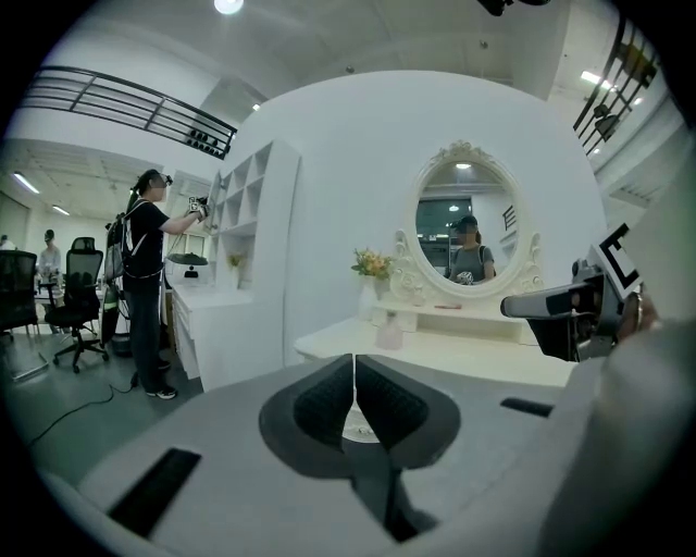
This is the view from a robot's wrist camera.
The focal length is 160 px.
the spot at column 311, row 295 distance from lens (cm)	98
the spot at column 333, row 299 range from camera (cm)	91
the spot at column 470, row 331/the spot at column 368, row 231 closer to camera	spot at column 470, row 331
